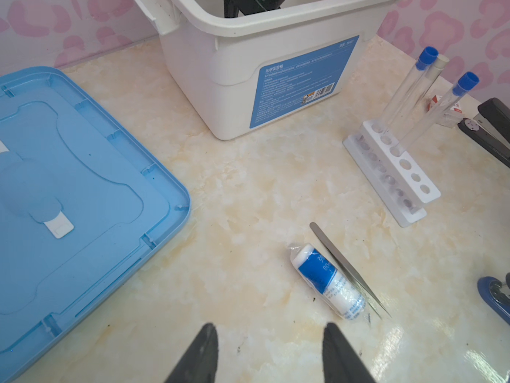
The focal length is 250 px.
(1) If a text caption were centered exactly between the blue-capped test tube at (429, 53) and the blue-labelled white bottle at (318, 271), on which side of the caption would the blue-capped test tube at (429, 53) be: left or right?
Solution: right
(2) To slide the blue-capped test tube at (429, 53) away from the centre of the photo, which side of it should you push on, right or left?
Solution: left
(3) Should someone push the blue-labelled white bottle at (318, 271) rightward, as the camera sees it, to bring it within the gripper's reach?
Solution: no
